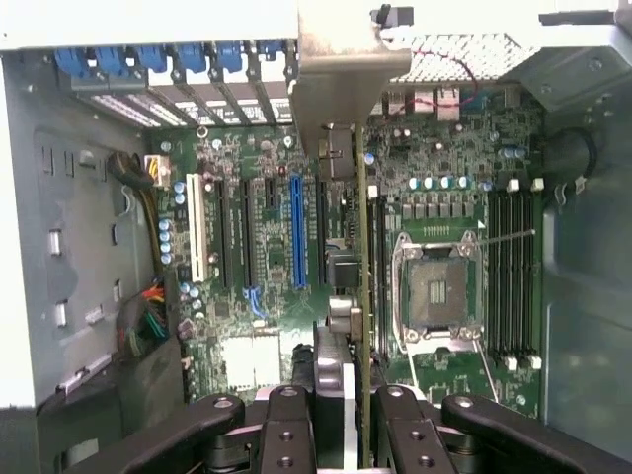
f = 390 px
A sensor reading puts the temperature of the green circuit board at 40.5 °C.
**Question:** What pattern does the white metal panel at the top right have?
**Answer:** Many small holes, like a mesh

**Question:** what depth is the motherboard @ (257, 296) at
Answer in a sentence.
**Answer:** The image puts the motherboard @ (257, 296) at a depth of 32.1 centimeters.

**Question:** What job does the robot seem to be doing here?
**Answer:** Assembling or servicing a desktop computer

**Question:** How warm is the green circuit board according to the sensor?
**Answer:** The green circuit board is at 40.5 °C.

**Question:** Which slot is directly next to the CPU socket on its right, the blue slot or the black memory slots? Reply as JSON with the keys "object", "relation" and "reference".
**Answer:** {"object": "black memory slots", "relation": "right of", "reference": "CPU socket"}

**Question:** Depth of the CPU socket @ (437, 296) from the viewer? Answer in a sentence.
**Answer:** From where the picture was taken, the CPU socket @ (437, 296) is about 32.7 centimeters away.

